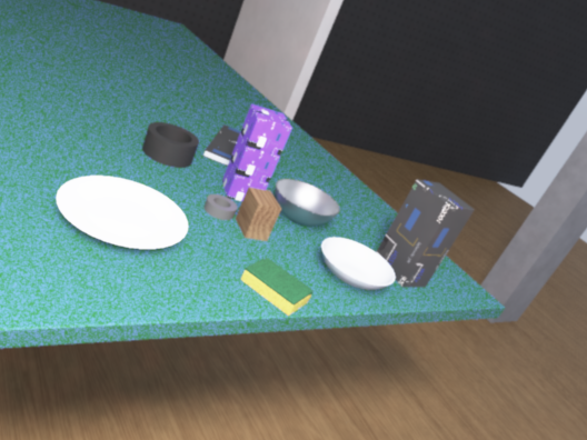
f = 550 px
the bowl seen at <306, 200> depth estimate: 114.7 centimeters
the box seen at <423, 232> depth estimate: 99.8 centimeters
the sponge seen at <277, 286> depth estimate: 81.0 centimeters
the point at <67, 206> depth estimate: 78.7 centimeters
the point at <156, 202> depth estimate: 90.7 centimeters
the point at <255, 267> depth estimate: 83.0 centimeters
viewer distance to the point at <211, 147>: 121.7 centimeters
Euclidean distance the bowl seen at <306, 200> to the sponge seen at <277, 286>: 36.7 centimeters
